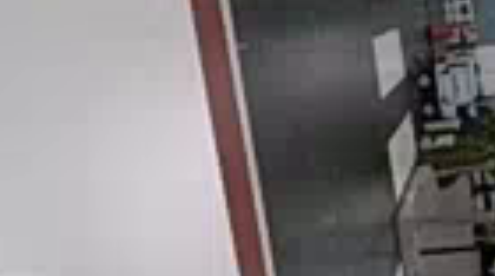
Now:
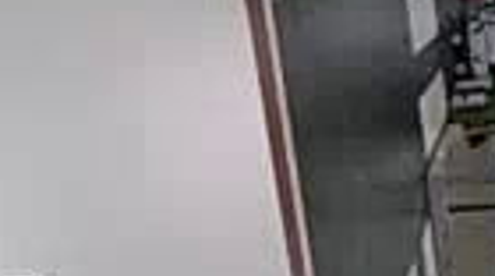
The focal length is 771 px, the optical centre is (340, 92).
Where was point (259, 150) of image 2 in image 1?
[217, 220]
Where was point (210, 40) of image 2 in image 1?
[164, 111]
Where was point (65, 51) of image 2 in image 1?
[5, 136]
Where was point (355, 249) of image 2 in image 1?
out of view
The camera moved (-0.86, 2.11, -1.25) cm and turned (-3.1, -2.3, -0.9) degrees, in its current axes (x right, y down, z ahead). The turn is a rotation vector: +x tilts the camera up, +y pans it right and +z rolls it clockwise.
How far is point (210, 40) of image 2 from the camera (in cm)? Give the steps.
In image 1: (164, 111)
Lens distortion: small
With the camera's turn undone = (164, 111) rotated by (3.1, 2.3, 0.9) degrees = (196, 67)
Disparity in y = 67 - 40 = 27 px
Pixels from centre = 67 - 92 = -25 px
Depth = (focal length * move down - pixels from centre * move ahead) / disparity = (771 * 2.11 - (-25) * (-1.25)) / 27 = (1626.81 - 31.25) / 27 = 1595.56 / 27 = 59.1 cm
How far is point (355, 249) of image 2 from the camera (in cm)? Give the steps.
In image 1: out of view, so can't triangulate
Depth by eye ~ 421.9 cm
